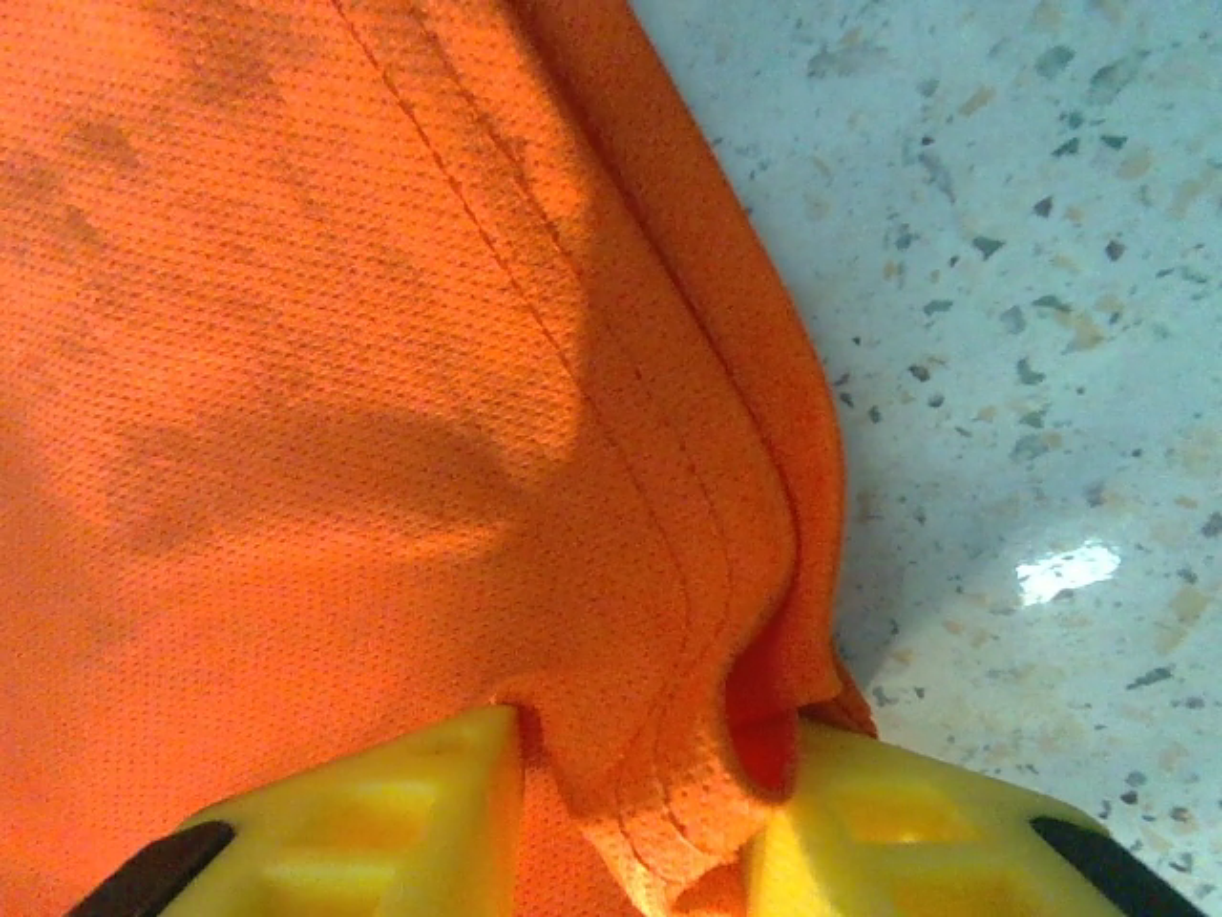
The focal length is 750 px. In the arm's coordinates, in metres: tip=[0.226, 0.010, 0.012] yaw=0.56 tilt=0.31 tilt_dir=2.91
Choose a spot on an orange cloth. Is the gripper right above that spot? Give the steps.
Orange cloth: at (417, 409)
Where the gripper would land: (624, 743)
Gap right in the image ≈ -0.026 m
Gap up in the image ≈ 0.041 m
Image right, in the arm's axes = (cos(yaw), sin(yaw)) = (cos(0.56), sin(0.56)) = (0.847, 0.531)
Image up, in the arm's axes = (-sin(yaw), cos(yaw)) = (-0.531, 0.847)
Move = gap right × image right + gap up × image up = -0.026 × (0.847, 0.531) + 0.041 × (-0.531, 0.847) = (-0.044, 0.021) m
New position = tip + move = (0.226, 0.010) + (-0.044, 0.021) = (0.182, 0.031) m
Distance to move = √((-0.044)² + 0.021²) = 0.049 m
Lined up (within 0.02 m)? 0.049 ≥ 0.02, so no
